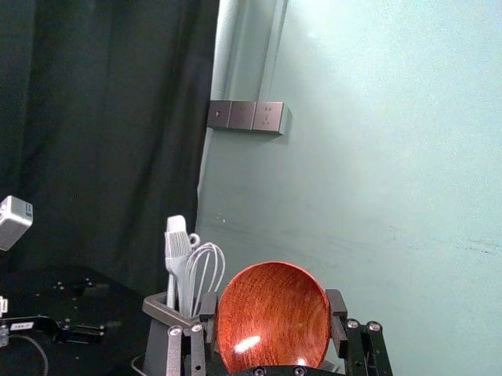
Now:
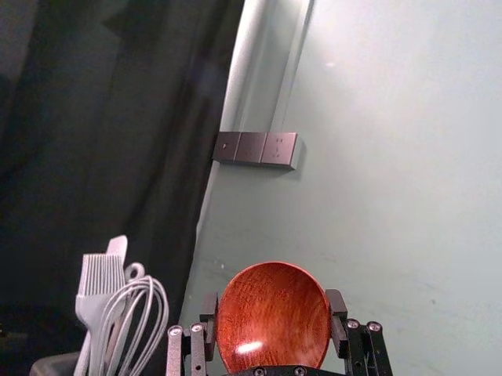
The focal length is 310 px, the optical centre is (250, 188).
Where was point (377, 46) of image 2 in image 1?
[354, 19]
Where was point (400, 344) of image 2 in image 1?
[368, 270]
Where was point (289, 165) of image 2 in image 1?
[278, 132]
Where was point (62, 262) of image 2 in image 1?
[87, 228]
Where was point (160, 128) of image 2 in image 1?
[158, 101]
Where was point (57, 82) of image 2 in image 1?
[62, 67]
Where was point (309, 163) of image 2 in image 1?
[295, 129]
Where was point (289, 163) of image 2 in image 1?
[278, 130]
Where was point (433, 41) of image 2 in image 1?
[402, 17]
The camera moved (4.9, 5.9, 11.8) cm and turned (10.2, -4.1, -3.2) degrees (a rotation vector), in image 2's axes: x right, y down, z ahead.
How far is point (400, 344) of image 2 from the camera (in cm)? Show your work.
Match in image 1: (368, 270)
Lens distortion: small
Without the rotation = (368, 270) rotated by (-10.2, 4.1, 3.2) degrees = (397, 344)
Shift in x = 397 - 400 = -3 px, too small to triangulate
Depth by eye ≈ 57.7 cm
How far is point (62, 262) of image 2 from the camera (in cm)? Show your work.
Match in image 1: (87, 228)
Lens distortion: small
Without the rotation = (87, 228) rotated by (-10.2, 4.1, 3.2) degrees = (106, 275)
Shift in x = 106 - 62 = 44 px
Pixels from centre = 106 - 250 = -144 px
Depth = (focal length * move right - pixels from centre * move ahead) / shift = (310 * 4.9 - (-144) * 11.8) / 44 = (1519 - (-1699.2)) / 44 = 3218.2 / 44 = 73.1 cm
